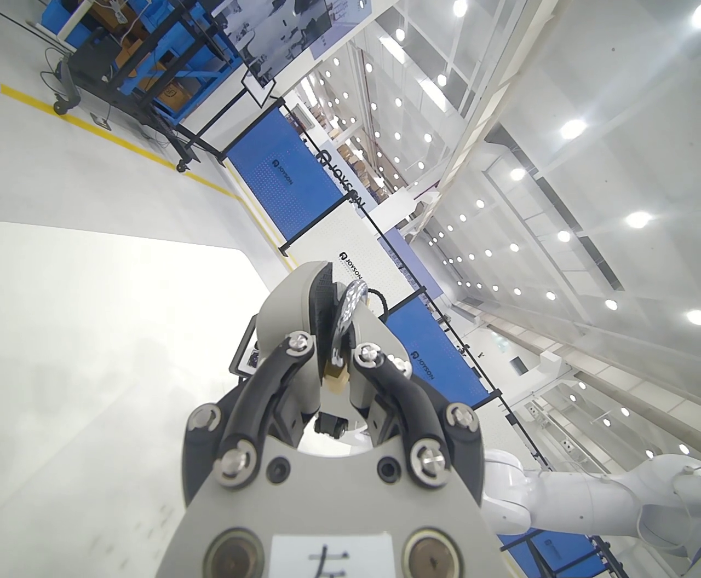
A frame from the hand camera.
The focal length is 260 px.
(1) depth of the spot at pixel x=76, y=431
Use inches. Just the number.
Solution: 8
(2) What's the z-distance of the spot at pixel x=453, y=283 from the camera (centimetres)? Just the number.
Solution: 761
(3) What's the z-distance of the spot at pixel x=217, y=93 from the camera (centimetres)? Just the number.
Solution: 258
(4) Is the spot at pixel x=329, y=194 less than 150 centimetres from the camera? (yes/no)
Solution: No.
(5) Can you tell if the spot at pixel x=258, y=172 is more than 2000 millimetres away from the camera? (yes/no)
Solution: Yes.
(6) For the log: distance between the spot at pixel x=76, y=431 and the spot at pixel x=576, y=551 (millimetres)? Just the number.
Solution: 4355
